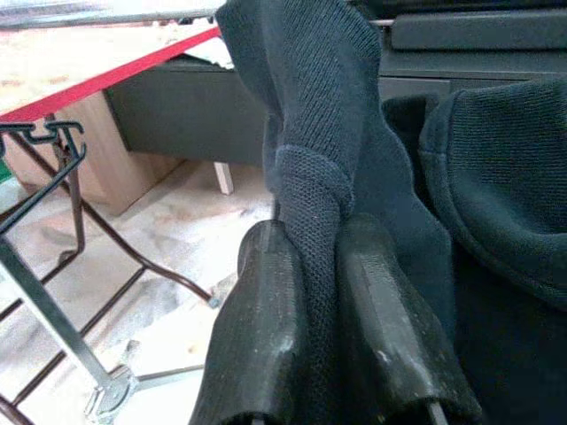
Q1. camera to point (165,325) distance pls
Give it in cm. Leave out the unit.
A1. 94.1

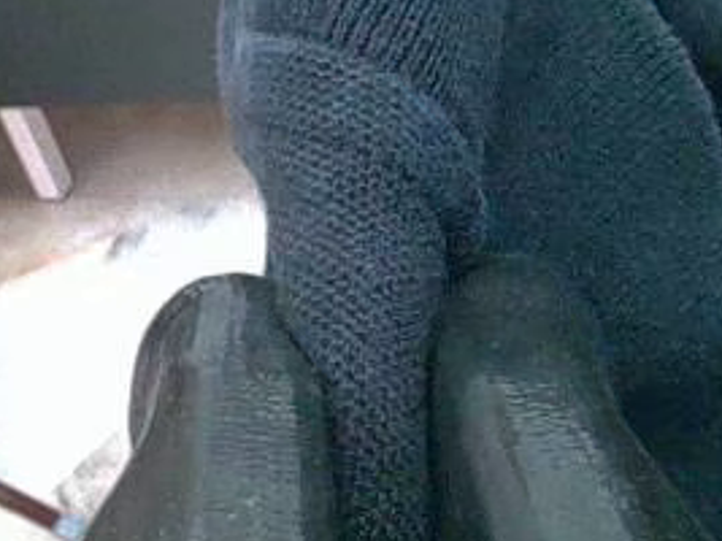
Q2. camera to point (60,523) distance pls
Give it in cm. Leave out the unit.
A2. 94.1

